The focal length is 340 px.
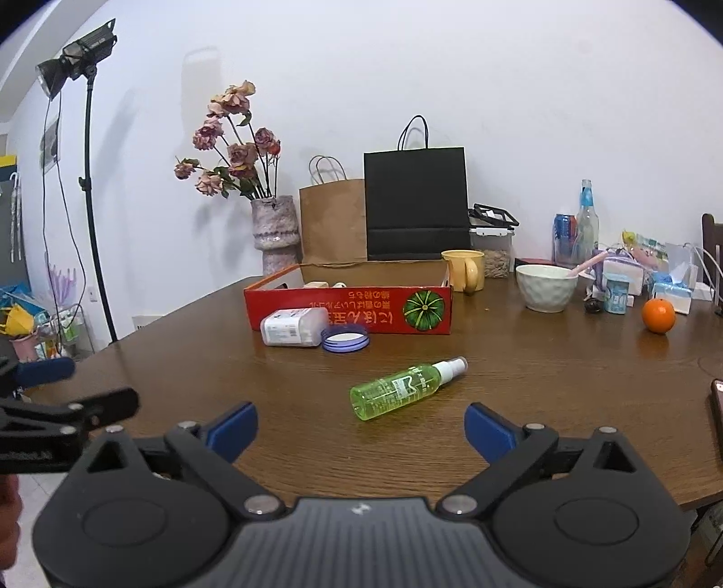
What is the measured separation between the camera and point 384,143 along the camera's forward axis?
828 mm

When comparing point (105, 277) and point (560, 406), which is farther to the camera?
point (105, 277)

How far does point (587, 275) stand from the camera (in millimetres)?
605

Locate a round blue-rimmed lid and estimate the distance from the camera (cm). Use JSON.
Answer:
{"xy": [346, 339], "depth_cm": 43.9}

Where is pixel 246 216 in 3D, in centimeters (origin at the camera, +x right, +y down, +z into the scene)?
(-38.4, -36.3, 101.7)

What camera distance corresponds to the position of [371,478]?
0.764 feet

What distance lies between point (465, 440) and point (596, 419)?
5.36 inches

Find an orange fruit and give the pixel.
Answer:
(659, 315)

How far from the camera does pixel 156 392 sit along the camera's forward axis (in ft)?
1.20

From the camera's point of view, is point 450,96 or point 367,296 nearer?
point 367,296

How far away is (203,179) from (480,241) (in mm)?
736

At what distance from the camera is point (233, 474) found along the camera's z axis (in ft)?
0.21

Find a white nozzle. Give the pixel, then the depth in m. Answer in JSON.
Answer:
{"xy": [449, 370], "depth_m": 0.337}

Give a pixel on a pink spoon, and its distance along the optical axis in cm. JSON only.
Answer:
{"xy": [589, 263], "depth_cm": 49.0}

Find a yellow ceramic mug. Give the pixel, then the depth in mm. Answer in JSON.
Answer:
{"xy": [466, 270], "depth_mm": 640}

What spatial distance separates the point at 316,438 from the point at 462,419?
0.13 m

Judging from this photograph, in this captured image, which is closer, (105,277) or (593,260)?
(593,260)

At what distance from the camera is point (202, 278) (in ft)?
3.78

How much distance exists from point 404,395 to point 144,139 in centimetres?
144.1

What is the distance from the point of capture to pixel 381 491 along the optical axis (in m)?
0.22

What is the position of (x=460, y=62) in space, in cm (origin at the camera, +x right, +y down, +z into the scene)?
(26.5, -72.5, 68.1)

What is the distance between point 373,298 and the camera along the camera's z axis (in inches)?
18.81
